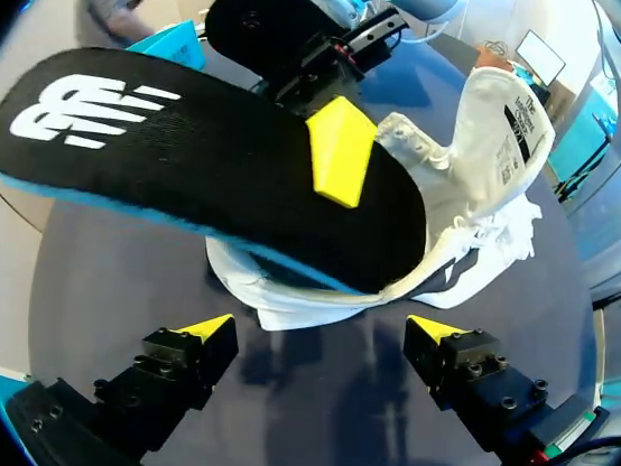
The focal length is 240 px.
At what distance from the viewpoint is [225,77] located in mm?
388

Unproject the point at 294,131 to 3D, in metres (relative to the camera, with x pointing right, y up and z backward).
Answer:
(-0.006, 0.037, -0.081)

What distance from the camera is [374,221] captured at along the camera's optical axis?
0.319 ft

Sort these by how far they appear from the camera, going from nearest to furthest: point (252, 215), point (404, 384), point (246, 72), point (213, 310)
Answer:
point (252, 215)
point (404, 384)
point (213, 310)
point (246, 72)

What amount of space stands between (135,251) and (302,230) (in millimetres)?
250

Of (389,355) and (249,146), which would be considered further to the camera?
(389,355)

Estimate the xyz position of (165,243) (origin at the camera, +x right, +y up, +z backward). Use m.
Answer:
(-0.158, -0.012, -0.223)

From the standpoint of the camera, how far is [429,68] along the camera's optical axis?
15.55 inches

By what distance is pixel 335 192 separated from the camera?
0.083 m

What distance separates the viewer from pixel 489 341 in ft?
0.210

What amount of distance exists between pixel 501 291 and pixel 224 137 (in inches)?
10.44

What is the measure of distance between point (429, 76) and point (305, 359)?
0.541 metres

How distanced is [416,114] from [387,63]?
0.210 m

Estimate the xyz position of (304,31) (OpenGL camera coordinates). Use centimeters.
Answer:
(-0.5, 11.9, -10.3)

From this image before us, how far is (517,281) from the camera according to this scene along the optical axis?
181 millimetres

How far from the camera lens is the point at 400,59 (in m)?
0.411

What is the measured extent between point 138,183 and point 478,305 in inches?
9.98

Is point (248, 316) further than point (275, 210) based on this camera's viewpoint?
Yes

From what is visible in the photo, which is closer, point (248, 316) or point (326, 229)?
point (326, 229)

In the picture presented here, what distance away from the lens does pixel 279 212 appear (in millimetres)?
71

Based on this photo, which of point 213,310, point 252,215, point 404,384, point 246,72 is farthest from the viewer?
point 246,72

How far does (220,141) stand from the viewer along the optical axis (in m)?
0.062
